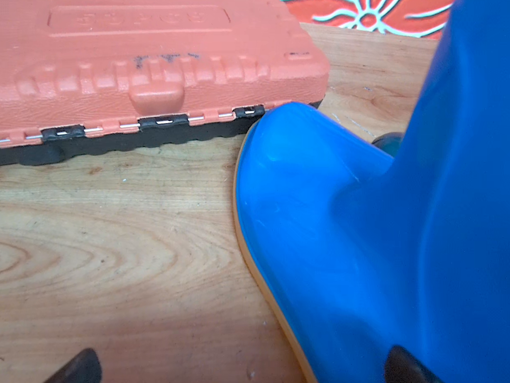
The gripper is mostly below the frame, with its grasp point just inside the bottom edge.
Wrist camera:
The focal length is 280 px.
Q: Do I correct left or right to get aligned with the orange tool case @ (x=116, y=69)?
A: Left.
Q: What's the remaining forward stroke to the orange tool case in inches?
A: 5.6 inches.
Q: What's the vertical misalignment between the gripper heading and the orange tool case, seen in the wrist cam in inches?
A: Up 3.1 inches.
